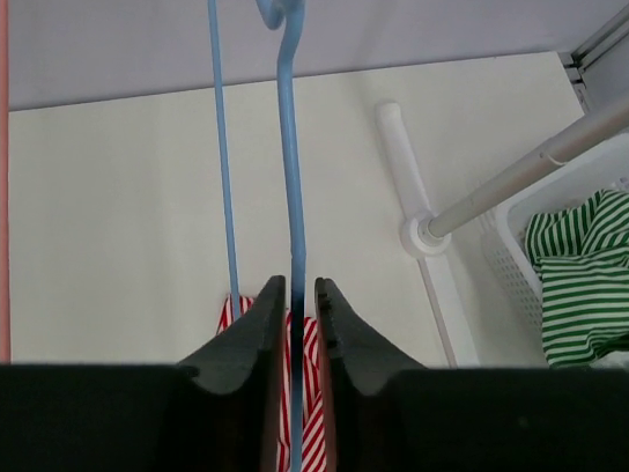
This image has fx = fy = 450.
| green striped garment position in the image | (604, 272) |
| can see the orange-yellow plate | no |
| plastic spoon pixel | not visible |
| distance the surface at (505, 413) to the surface at (491, 21) | 27 in |
